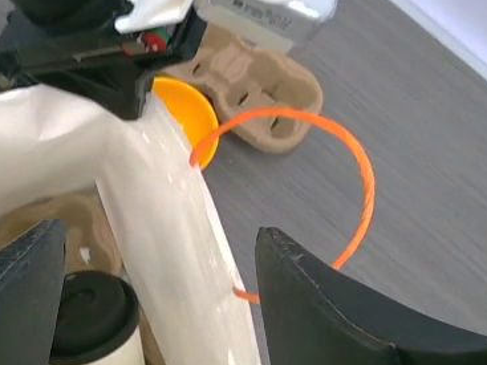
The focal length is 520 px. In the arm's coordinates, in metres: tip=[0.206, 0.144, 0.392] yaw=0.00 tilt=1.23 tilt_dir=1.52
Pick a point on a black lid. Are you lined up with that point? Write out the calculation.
Black lid: pixel (100, 305)
Going straight down, the gripper lands at: (115, 316)
Offset right in the image ≈ -0.011 m
Offset up in the image ≈ 0.008 m
Image right, in the arm's axes = (cos(yaw), sin(yaw)) = (cos(0.00), sin(0.00)) = (1.000, 0.000)
Image up, in the arm's axes = (-sin(yaw), cos(yaw)) = (0.000, 1.000)
Move = offset right × image right + offset up × image up = -0.011 × (1.000, 0.000) + 0.008 × (0.000, 1.000) = (-0.011, 0.008) m
New position = tip + move = (0.206, 0.144) + (-0.011, 0.008) = (0.195, 0.152) m
Distance to move = √((-0.011)² + 0.008²) = 0.014 m
Lined up (within 0.02 m)? 0.014 < 0.02, so yes
